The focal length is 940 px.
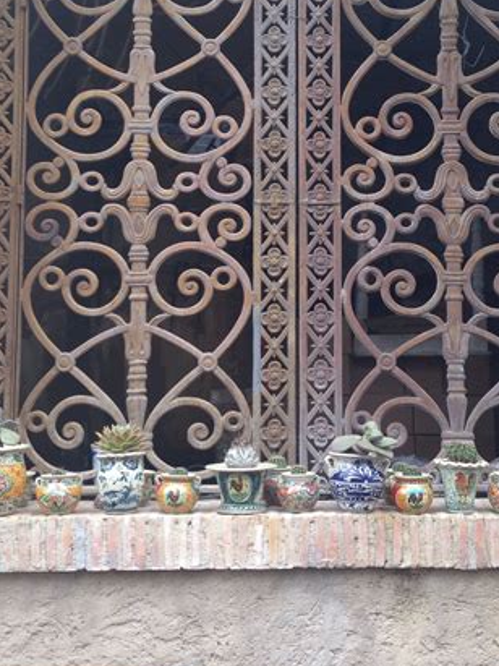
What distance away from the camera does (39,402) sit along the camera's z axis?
22.4 ft

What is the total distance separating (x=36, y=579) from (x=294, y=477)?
98 cm

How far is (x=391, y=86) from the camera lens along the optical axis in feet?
21.6

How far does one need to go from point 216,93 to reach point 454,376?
11.8 feet

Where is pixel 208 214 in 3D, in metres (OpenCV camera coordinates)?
(-0.17, -0.48, 3.81)

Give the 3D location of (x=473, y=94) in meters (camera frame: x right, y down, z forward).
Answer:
(0.93, -0.98, 3.82)

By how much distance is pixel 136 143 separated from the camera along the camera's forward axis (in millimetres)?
3790

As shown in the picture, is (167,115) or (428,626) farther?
(167,115)

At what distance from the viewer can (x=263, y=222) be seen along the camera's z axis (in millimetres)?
3776

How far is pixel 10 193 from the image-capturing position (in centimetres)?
382

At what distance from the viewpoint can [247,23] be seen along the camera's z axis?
5.60 meters

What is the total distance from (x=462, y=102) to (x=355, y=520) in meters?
2.62

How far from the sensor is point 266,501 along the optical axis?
3.57 metres

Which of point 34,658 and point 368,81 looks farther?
point 368,81

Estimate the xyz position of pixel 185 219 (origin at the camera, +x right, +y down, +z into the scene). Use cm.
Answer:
(-26, -46, 386)

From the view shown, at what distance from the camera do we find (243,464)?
136 inches

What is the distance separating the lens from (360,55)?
257 inches

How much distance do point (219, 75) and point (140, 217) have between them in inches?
114

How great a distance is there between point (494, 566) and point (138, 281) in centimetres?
172

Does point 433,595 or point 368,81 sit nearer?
point 433,595

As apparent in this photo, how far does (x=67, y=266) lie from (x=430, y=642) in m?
4.74
